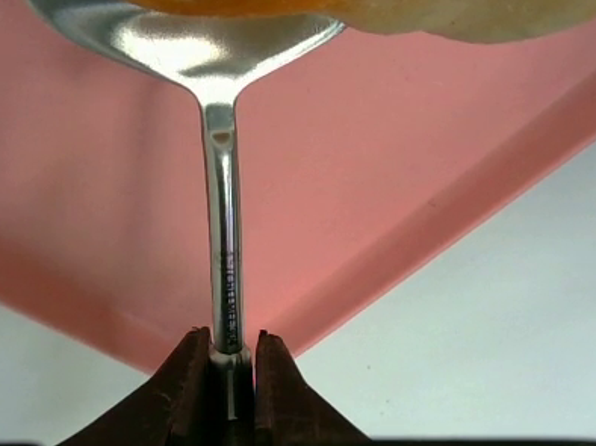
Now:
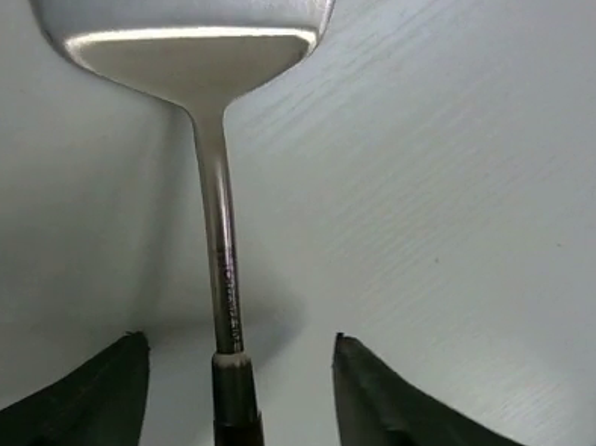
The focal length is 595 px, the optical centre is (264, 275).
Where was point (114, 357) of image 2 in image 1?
on the gripper
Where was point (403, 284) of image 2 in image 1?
out of view
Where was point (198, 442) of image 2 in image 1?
out of view
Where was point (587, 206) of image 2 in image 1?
out of view
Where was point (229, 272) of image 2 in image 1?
moved
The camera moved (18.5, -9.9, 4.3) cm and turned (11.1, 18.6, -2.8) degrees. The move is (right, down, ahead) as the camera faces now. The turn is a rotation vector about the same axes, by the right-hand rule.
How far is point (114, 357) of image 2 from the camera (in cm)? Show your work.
Match in image 1: it moves with the camera, so can't triangulate
Depth ~ 12.6 cm
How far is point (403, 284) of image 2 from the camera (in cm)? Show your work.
Match in image 1: out of view, so can't triangulate
Depth ~ 17.8 cm
